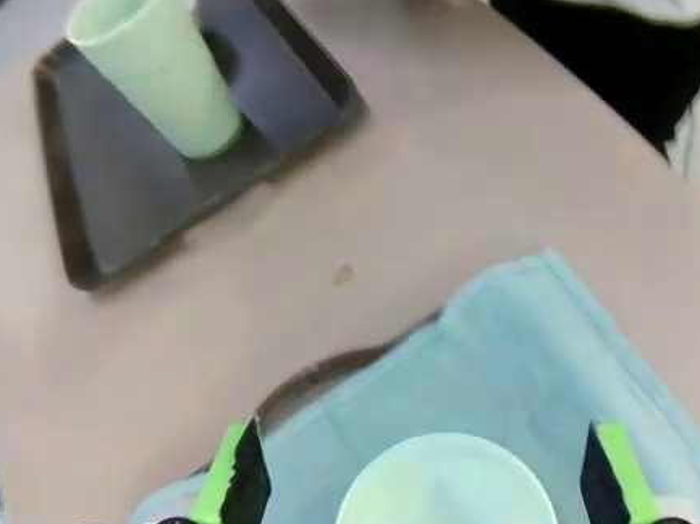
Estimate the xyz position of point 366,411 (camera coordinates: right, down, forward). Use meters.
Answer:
(0.009, 0.090, 0.345)

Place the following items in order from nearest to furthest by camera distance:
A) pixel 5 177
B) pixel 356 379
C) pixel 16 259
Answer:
pixel 356 379 → pixel 16 259 → pixel 5 177

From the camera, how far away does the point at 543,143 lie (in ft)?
1.328

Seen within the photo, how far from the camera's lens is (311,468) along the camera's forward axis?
342 mm

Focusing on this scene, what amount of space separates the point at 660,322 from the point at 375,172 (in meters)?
0.229

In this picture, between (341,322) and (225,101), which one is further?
(225,101)

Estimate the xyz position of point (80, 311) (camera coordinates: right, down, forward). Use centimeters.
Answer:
(-23.2, 4.1, 46.6)

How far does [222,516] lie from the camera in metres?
0.105

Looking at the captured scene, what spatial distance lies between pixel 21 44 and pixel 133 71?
2766 millimetres

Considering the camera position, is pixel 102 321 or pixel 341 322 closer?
pixel 341 322

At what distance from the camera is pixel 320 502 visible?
0.332 metres

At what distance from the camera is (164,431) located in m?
0.395

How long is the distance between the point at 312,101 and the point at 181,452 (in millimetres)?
295

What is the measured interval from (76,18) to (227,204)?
0.622 feet

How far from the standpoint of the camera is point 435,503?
28.9cm

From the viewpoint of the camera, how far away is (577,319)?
0.336 metres

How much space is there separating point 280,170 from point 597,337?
271 mm

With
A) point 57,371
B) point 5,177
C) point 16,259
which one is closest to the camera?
point 57,371

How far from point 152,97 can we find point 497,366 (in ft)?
0.995

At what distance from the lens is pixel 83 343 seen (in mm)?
450

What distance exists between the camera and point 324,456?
0.342 metres

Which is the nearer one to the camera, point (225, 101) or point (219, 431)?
point (219, 431)

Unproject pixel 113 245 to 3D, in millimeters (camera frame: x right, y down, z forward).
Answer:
(-204, -15, 480)
